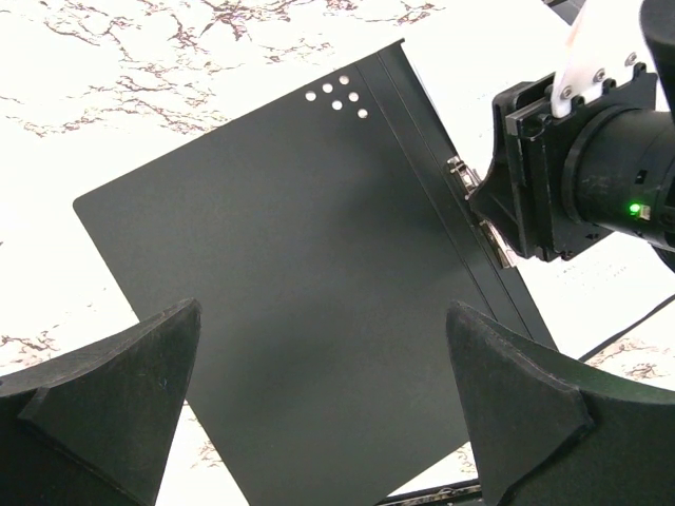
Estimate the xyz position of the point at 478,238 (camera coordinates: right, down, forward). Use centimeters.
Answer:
(11.1, -1.6, 33.4)

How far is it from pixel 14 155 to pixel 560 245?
1.174ft

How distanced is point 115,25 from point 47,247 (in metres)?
0.167

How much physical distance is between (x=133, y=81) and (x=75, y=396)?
287 millimetres

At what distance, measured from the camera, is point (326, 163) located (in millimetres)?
317

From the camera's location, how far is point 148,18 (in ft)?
0.988

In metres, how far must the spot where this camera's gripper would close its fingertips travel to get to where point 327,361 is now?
0.174

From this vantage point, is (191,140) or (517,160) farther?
(191,140)

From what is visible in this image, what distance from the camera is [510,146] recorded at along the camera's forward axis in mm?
208

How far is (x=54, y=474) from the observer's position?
0.073 metres

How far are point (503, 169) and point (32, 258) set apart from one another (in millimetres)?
320

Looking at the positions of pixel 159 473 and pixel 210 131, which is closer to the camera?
pixel 159 473

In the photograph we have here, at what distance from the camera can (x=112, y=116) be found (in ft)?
0.968

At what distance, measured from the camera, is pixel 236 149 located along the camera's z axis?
0.308 m

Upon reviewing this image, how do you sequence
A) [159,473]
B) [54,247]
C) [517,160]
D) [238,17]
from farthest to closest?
[238,17] > [54,247] > [517,160] > [159,473]

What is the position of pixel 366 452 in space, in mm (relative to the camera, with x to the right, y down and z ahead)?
(20, 149, 315)

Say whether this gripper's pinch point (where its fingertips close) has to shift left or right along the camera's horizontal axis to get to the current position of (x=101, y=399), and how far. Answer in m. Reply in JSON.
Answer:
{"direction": "left", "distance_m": 0.044}

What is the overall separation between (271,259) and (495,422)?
0.229 meters

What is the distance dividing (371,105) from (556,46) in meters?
0.174

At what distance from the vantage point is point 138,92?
0.298m

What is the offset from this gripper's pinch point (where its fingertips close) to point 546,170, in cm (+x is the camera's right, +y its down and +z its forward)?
(10.6, -6.1, 5.0)

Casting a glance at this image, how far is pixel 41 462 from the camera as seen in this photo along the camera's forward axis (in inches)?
2.76

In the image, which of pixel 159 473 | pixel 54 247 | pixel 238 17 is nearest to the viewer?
pixel 159 473

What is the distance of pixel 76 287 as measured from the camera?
287 mm

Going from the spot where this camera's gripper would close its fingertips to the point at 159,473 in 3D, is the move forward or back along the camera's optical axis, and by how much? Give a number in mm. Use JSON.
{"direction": "back", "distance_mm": 33}

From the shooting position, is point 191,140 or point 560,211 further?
point 191,140

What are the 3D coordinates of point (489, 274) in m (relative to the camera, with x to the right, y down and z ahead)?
(0.121, 0.013, 0.335)
